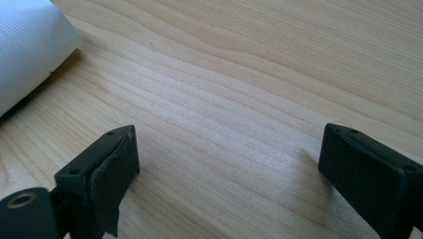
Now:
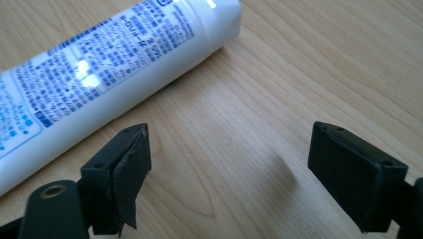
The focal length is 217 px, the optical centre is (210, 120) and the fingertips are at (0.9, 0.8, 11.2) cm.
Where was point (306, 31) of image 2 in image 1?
[172, 17]
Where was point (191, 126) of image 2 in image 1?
[45, 146]
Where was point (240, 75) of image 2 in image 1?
[102, 77]
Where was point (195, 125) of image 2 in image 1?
[50, 143]
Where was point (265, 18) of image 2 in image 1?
[128, 16]
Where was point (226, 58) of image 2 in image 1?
[85, 64]
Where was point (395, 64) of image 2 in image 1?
[265, 23]
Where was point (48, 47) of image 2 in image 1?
out of view
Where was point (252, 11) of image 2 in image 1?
[115, 13]
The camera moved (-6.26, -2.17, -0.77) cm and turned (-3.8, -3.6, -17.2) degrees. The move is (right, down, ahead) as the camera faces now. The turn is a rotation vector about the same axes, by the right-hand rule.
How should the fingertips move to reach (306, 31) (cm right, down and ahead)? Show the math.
In image 1: (172, 17)
Lens distortion: small
Corrected for the turn = (172, 17) rotated by (3.8, 3.6, 17.2) degrees = (220, -5)
Parallax in x = 220 - 306 = -86 px
Pixels from centre = 220 - 210 = 10 px
Depth = (focal length * move right - pixels from centre * move ahead) / parallax = (217 * (-6.26) - 10 * (-0.77)) / (-86) = (-1358.42 - (-7.7)) / (-86) = -1350.72 / (-86) = 15.7 cm
Right of the camera = (x - centre x) * depth / focal length = (306 - 210) * 15.7 / 217 = 6.9 cm
Down from the camera = (y - centre y) * depth / focal length = (31 - 120) * 15.7 / 217 = -6.4 cm
From the fingertips = (right, down, depth) - fingertips = (6.9, -6.4, 15.7) - (0.9, 0.8, 11.2) = (6.0, -7.2, 4.5) cm
Between the fingers? no
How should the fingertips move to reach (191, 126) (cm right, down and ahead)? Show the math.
In image 1: (45, 146)
Lens distortion: small
Corrected for the turn = (45, 146) rotated by (3.8, 3.6, 17.2) degrees = (67, 85)
Parallax in x = 67 - 191 = -124 px
Pixels from centre = 67 - 210 = -143 px
Depth = (focal length * move right - pixels from centre * move ahead) / parallax = (217 * (-6.26) - (-143) * (-0.77)) / (-124) = (-1358.42 - 110.11) / (-124) = -1468.53 / (-124) = 11.8 cm
Right of the camera = (x - centre x) * depth / focal length = (191 - 210) * 11.8 / 217 = -1.0 cm
Down from the camera = (y - centre y) * depth / focal length = (126 - 120) * 11.8 / 217 = 0.3 cm
From the fingertips = (right, down, depth) - fingertips = (-1.0, 0.3, 11.8) - (0.9, 0.8, 11.2) = (-1.9, -0.5, 0.6) cm
Between the fingers? maybe
